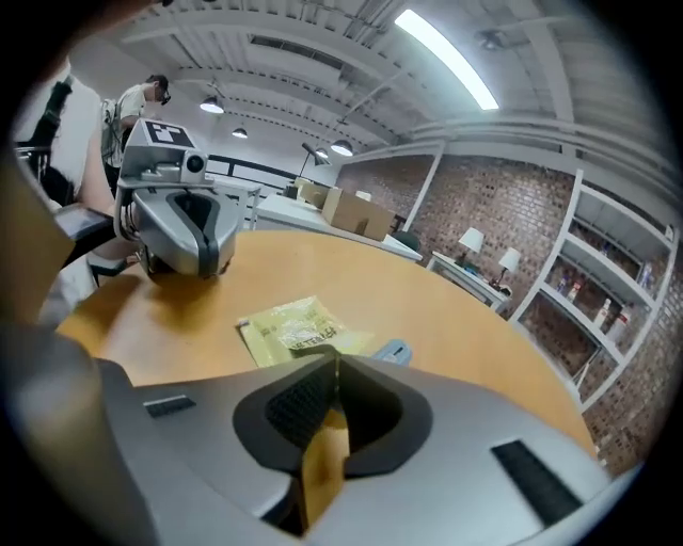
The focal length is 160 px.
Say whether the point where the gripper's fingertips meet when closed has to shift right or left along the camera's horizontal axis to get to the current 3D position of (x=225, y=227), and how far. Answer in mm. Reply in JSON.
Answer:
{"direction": "left", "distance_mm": 77}

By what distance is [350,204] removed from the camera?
0.54 metres

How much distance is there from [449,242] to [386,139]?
2.95 m

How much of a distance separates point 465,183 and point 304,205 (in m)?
2.40

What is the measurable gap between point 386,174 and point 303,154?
2.81 m

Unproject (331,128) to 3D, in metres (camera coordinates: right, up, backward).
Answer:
(-0.239, 4.225, -3.814)

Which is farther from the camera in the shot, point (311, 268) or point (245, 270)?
point (311, 268)

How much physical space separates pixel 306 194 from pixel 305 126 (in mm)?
4859

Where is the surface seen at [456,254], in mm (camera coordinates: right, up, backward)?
(1627, 237, -1945)

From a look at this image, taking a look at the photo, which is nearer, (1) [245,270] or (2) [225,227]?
(2) [225,227]

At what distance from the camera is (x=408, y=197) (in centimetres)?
279.1

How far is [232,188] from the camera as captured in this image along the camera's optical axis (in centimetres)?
83.8

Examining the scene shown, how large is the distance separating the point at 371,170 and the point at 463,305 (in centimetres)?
464.6

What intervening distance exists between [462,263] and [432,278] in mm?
1068

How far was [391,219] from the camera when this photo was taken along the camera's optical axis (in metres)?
0.62

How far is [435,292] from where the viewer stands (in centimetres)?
40.8

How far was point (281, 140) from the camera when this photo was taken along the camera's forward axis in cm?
398.8

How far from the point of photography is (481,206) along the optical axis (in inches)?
62.74

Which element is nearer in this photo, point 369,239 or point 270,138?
point 369,239

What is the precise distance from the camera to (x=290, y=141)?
4073 mm

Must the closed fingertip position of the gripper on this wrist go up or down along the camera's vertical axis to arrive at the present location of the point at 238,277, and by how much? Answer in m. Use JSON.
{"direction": "up", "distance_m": 0.045}

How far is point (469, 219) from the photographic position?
5.819 feet

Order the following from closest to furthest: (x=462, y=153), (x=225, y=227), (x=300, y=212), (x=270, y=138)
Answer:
(x=225, y=227) < (x=300, y=212) < (x=462, y=153) < (x=270, y=138)

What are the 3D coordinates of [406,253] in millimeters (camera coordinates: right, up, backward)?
(327, 89, -752)

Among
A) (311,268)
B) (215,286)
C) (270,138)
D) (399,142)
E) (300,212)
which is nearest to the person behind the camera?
(215,286)

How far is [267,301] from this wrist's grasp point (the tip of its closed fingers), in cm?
10.2

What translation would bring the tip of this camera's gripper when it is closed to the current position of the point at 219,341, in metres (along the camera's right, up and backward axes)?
(-0.095, -0.007, -0.005)
